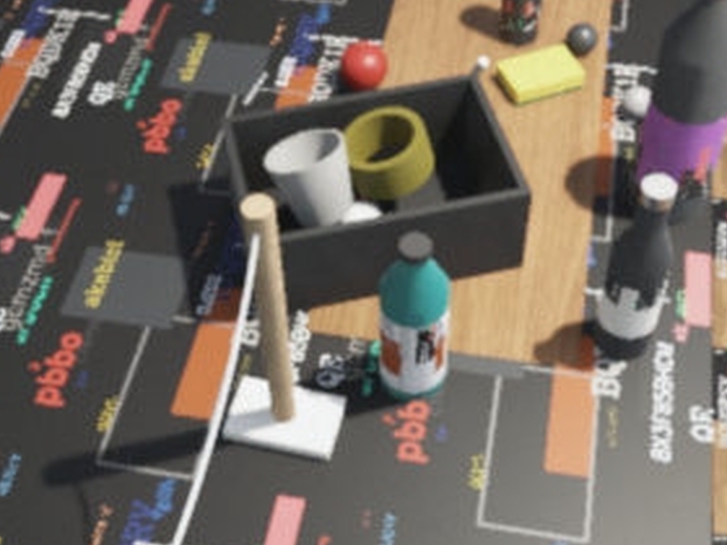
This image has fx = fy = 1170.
Q: In this picture, how far from the camera is the sponge at column 538, row 76? Report lengths in centimeters.
A: ~149 centimetres
Q: In this picture, how far from the camera is the bottle at column 414, row 323? Report lengths in centimeters.
A: ~111 centimetres
Q: In this picture, how far from the camera is the cup at column 312, row 185? Report lengths in centimeters.
A: ~123 centimetres
Q: In this picture, how far from the camera is the surface at column 302, row 68? Report lengths in centimeters.
A: ~155 centimetres
Q: In this picture, how far from the camera is the surface at column 333, row 408? Report lengths in centimeters.
A: ~118 centimetres
Q: In this picture, how far from the camera is the surface at column 260, row 382? Report lengths in centimeters.
A: ~121 centimetres
Q: What is the distance between the camera and the surface at column 671, row 136? Report lengths in centimeters.
A: ~126 centimetres
